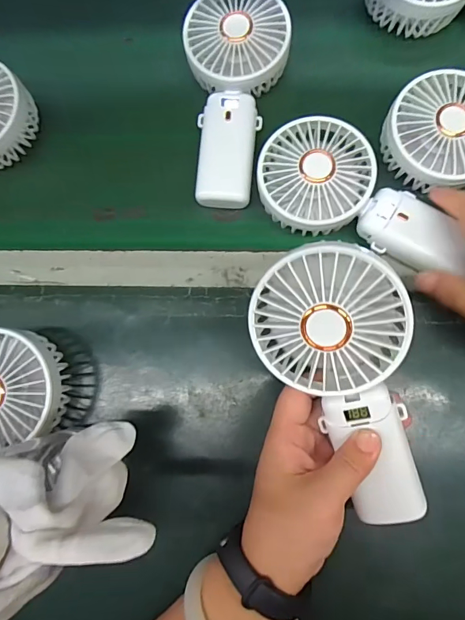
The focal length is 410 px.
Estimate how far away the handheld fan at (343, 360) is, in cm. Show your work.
Edge pixels: (343, 242), (363, 522)
Actual size ≈ 16.7 cm
Apparent size = √((363 - 343)² + (522 - 242)²) = 281 px
Depth = focal length · actual size / apparent size = 410 · 16.7 / 281 = 24.4 cm
